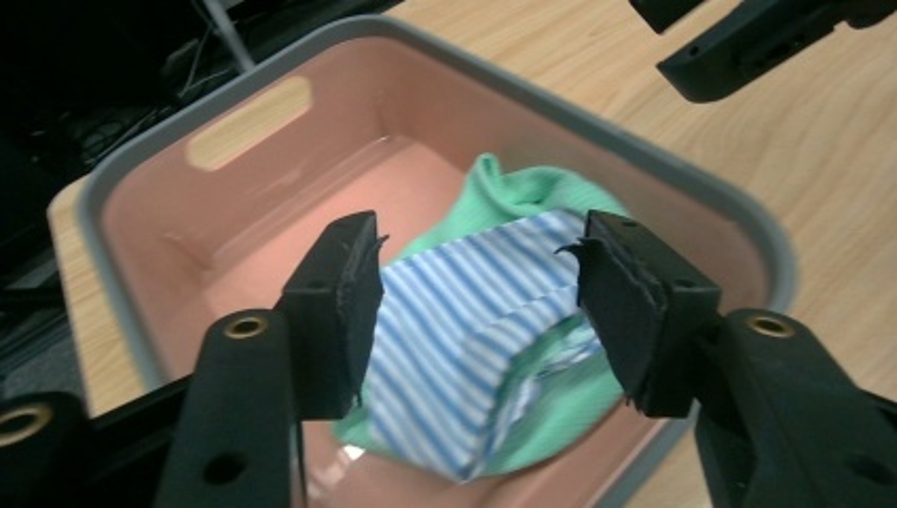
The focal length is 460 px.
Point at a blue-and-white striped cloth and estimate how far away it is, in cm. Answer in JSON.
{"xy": [477, 295], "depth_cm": 21.5}
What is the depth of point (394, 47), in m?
0.273
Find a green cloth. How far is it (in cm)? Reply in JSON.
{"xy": [502, 197], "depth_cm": 23.5}
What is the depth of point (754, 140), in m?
0.283
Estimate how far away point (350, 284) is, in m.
0.082
